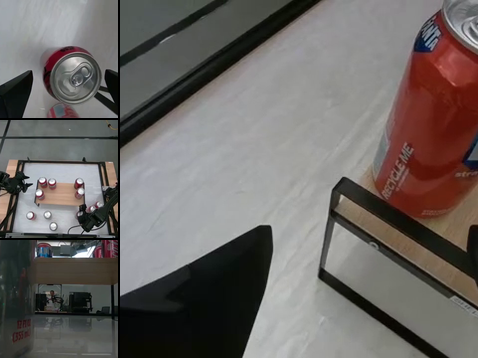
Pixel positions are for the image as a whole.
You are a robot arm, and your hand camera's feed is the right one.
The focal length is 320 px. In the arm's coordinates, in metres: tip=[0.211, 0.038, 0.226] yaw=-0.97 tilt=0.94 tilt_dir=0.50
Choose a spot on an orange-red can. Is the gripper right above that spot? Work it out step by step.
Orange-red can: pixel (469, 104)
Going straight down, the gripper lands at: (318, 337)
Gap right in the picture ≈ 0.040 m
Gap up in the picture ≈ 0.049 m
Picture right, in the arm's axes = (cos(yaw), sin(yaw)) = (cos(-0.97), sin(-0.97)) = (0.565, -0.825)
Picture up, in the arm's axes = (-sin(yaw), cos(yaw)) = (0.825, 0.565)
Move = gap right · picture right + gap up · picture up = 0.040 · (0.565, -0.825) + 0.049 · (0.825, 0.565) = (0.063, -0.005) m
Target = tip + move = (0.211, 0.038) + (0.063, -0.005) = (0.274, 0.033) m
Length of the move = √(0.063² + (-0.005)²) = 0.063 m
Lined up (within 0.02 m)? 0.063 ≥ 0.02, so no
